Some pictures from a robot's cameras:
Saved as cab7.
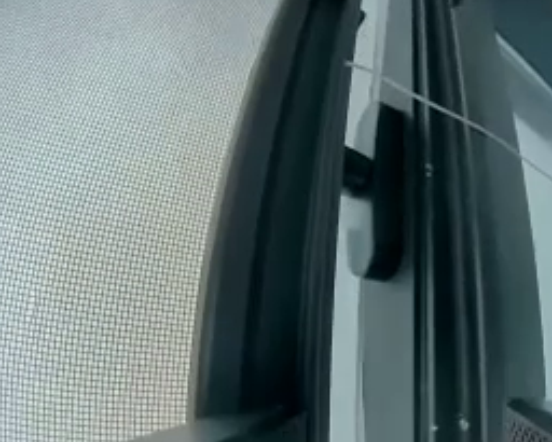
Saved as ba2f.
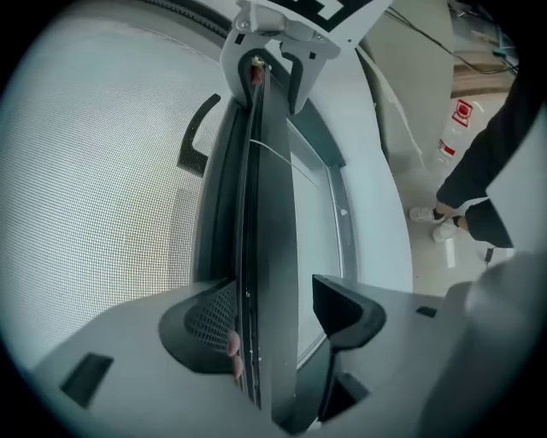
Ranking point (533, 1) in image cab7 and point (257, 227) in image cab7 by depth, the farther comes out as point (533, 1) in image cab7.
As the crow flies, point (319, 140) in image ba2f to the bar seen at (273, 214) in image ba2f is 25.1 inches.
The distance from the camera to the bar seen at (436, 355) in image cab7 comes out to 5.0 inches.
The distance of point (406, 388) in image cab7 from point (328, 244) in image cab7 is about 3.4 inches.
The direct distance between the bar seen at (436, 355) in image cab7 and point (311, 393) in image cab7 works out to 2.8 inches.
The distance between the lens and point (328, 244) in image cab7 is 4.2 inches.
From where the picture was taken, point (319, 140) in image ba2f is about 22.8 inches away.
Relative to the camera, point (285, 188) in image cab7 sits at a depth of 4.5 inches.
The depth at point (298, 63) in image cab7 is 5.0 inches.
